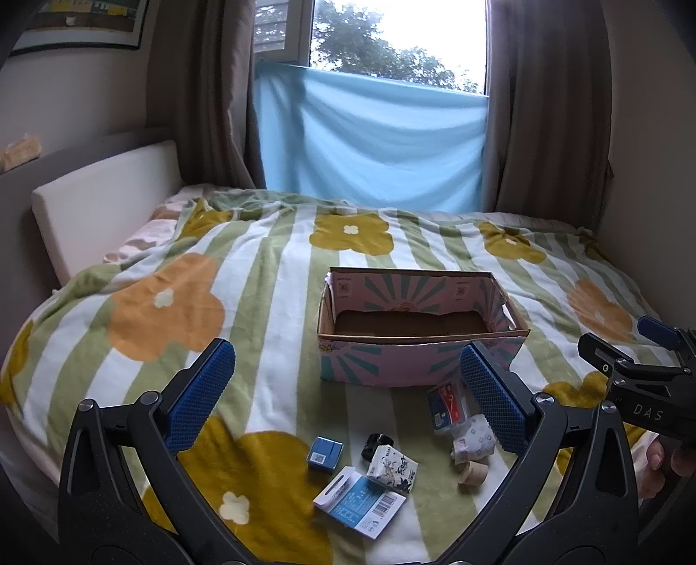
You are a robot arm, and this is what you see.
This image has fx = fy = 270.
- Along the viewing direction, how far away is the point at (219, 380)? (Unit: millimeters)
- 92 mm or so.
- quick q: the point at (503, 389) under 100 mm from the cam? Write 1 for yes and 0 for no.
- 1
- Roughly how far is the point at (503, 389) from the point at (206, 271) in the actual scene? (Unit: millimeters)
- Around 565 mm, point to point.
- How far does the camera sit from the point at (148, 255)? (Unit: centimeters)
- It's 51.9 cm away.
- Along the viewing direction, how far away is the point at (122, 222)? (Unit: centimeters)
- I'd estimate 56.8 cm.
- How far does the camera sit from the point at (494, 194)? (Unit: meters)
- Its depth is about 1.075 m.
